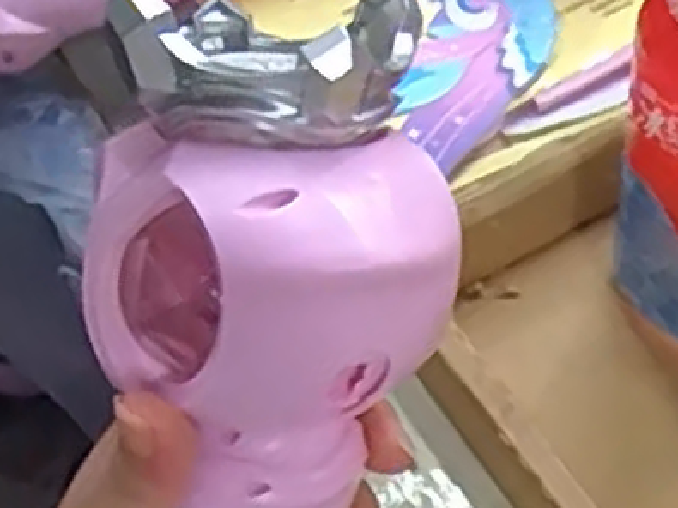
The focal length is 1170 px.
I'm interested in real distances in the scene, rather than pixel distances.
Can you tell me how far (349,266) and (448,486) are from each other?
0.242 m

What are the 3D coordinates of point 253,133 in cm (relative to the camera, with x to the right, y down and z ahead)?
(-1.9, -2.7, 26.4)

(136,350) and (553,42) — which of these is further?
(553,42)

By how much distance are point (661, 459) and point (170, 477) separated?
0.778ft

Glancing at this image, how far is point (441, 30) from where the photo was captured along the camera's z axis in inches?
21.68

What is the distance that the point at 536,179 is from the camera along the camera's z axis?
0.485 metres

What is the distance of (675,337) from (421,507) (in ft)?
0.408

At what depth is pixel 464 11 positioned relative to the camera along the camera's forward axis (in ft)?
1.813

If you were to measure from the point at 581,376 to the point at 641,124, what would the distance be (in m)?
0.121

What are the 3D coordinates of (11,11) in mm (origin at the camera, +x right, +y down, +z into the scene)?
(-147, -110, 543)

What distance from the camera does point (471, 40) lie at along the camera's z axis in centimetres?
54.6

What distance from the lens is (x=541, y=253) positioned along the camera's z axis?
0.518m

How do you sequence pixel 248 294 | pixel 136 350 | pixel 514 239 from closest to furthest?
pixel 248 294
pixel 136 350
pixel 514 239

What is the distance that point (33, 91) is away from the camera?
57.4cm

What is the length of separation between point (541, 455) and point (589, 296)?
4.51 inches

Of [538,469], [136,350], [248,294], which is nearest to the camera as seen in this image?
[248,294]

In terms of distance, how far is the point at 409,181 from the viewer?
0.268 m

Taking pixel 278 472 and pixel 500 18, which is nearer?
pixel 278 472

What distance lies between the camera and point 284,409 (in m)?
0.280

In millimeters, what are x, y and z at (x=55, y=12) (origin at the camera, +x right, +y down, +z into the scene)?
(-128, -110, 546)

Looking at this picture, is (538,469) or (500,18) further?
(500,18)

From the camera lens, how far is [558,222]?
51.5 centimetres

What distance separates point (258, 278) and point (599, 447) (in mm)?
251
